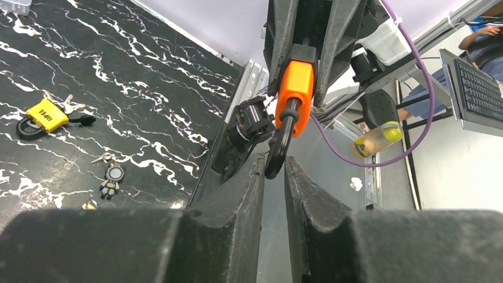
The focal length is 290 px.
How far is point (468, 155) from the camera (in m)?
2.353
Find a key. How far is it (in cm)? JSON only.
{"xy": [106, 156], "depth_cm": 51.3}
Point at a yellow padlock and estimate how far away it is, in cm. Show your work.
Location: (50, 118)
Endpoints: (37, 103), (57, 127)
Size in the image = √((57 - 37)² + (127 - 103)²) = 31 px
True size ≈ 4.8 cm
Depth = focal length × true size / size in the image = 290 × 4.8 / 31 = 44.9 cm
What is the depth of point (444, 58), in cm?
64.8
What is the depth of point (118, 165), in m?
0.503
